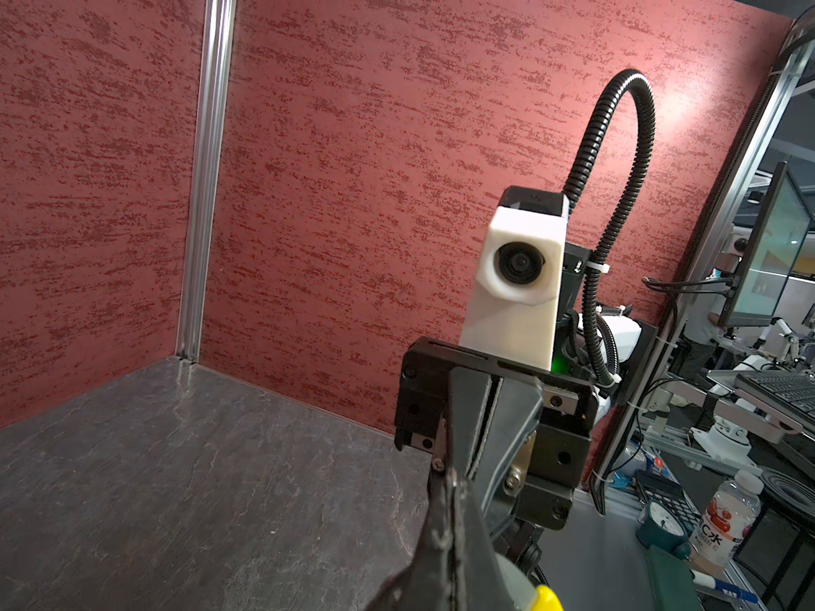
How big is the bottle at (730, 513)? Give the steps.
Physical size ~ 20.3 cm
Endpoints: (697, 569), (754, 475)
Size in the image = sqrt((754 - 697)**2 + (569 - 475)**2) = 110 px
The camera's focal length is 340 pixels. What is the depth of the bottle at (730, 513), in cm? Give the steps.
Distance from the camera = focal length * physical size / size in the image = 340 * 20.3 / 110 = 62.7 cm
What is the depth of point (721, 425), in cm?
114.9
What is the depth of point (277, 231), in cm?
76.7
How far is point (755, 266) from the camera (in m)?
0.526
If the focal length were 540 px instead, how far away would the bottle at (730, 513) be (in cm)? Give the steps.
Distance from the camera = focal length * physical size / size in the image = 540 * 20.3 / 110 = 99.7 cm
